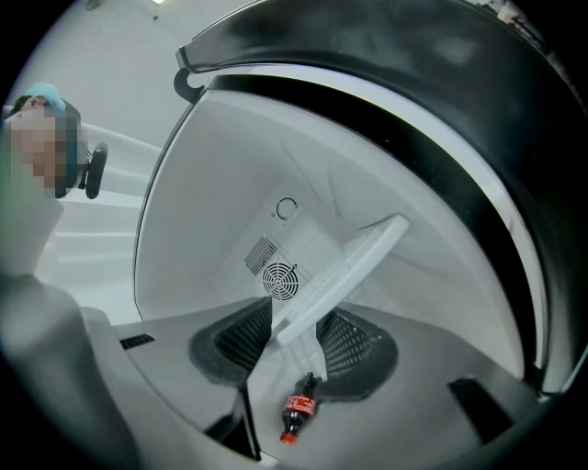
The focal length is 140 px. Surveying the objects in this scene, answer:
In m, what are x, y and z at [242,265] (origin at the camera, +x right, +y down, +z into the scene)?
(-0.119, 0.083, 0.310)

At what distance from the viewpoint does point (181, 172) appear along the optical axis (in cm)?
12.5

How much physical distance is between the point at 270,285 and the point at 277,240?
96mm

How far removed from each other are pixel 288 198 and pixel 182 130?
0.670 ft

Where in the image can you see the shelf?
(344, 271)

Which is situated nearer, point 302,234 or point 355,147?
point 355,147

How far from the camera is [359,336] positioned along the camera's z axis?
0.056m

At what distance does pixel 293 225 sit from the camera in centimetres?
26.7

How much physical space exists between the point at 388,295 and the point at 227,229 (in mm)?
315

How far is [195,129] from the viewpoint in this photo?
0.105 m

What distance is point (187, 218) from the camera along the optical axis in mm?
165

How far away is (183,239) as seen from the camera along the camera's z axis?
179 mm

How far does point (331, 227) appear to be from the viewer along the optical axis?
0.238 m

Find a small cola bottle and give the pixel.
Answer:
(296, 418)

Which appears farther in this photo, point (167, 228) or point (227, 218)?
point (227, 218)

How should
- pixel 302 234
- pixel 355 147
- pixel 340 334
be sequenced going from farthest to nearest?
pixel 302 234
pixel 340 334
pixel 355 147

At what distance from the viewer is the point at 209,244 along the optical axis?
0.770ft

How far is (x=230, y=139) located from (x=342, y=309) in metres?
0.202

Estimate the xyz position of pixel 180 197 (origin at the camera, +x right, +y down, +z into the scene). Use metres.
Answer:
(-0.139, -0.041, 0.142)
